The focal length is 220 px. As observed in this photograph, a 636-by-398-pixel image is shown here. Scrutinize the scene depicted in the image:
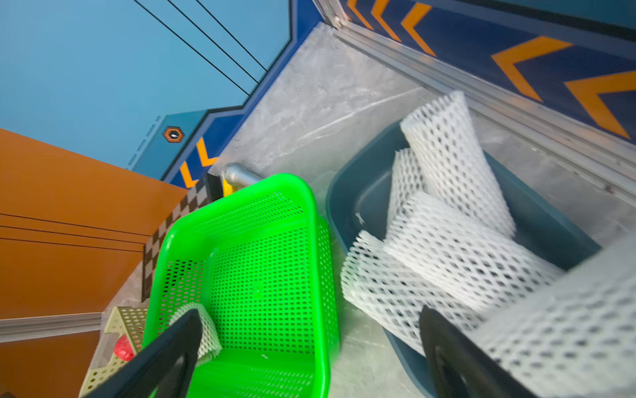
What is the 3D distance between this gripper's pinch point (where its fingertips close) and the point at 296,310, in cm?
27.4

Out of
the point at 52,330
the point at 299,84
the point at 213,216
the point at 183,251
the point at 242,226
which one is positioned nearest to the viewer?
the point at 213,216

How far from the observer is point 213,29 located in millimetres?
463

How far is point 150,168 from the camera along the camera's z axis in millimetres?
583

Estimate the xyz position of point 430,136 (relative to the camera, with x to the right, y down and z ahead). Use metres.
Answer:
(0.098, -0.044, 0.183)

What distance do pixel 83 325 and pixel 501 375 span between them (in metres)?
1.177

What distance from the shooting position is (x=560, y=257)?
19.1cm

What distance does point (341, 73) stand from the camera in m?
0.438

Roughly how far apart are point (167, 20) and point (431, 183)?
532mm

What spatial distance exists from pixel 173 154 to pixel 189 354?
0.611 metres

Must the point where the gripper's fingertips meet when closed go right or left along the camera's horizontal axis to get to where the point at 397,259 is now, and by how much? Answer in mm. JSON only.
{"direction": "right", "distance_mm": 77}

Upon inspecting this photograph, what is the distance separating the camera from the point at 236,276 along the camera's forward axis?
43.9 cm

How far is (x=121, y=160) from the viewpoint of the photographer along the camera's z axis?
0.538 m

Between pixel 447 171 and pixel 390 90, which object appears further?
pixel 390 90

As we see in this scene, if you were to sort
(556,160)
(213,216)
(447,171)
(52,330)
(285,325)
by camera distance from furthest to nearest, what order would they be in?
1. (52,330)
2. (213,216)
3. (285,325)
4. (556,160)
5. (447,171)

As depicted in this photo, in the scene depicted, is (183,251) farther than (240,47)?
No

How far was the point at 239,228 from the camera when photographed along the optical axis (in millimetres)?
437

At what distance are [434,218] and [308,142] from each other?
0.292 meters

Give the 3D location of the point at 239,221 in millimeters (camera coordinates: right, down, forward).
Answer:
(-132, 46, 413)

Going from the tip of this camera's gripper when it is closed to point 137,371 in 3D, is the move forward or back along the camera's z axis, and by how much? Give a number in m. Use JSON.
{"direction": "back", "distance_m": 0.031}

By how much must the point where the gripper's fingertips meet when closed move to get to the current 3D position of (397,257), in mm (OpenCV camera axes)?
(76, 2, 105)

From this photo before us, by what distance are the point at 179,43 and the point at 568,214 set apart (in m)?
0.640

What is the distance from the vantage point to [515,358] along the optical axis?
0.468ft

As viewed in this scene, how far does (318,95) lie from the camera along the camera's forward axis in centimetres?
45.6

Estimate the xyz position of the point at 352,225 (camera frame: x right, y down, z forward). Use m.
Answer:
(0.057, 0.040, 0.307)

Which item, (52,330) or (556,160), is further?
(52,330)

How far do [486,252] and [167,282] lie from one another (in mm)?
509
